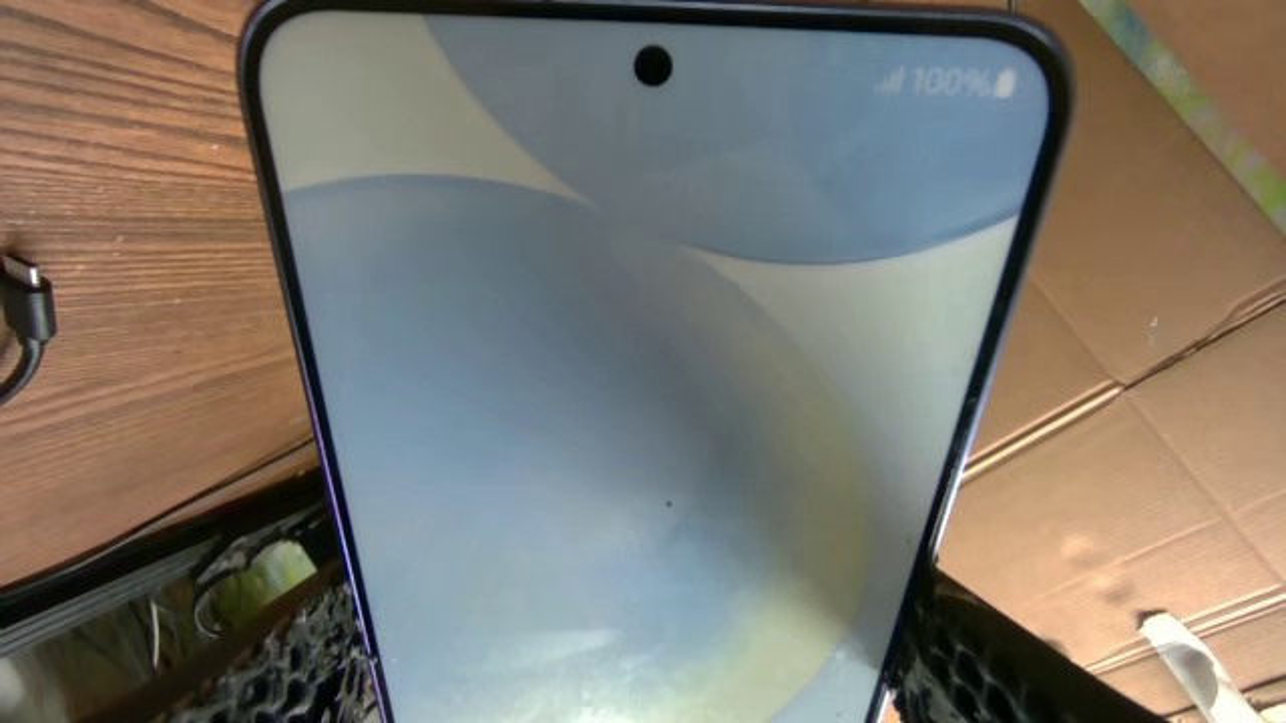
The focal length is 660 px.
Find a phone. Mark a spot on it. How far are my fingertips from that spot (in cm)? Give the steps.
Where the fingertips would meet: at (638, 594), depth ≈ 9.5 cm
Phone: at (654, 217), depth ≈ 6.3 cm
Forward = object depth - fingertip depth = 6.3 - 9.5 = -3.2 cm
Right of the fingertips ≈ 0.2 cm
Down from the fingertips ≈ -4.8 cm
Total distance = sqrt(forward^2 + right^2 + down^2) = sqrt((-3.2)^2 + 0.2^2 + (-4.8)^2) = 5.8 cm
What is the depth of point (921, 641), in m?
0.08
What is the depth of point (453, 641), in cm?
8.9
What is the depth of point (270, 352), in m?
0.31
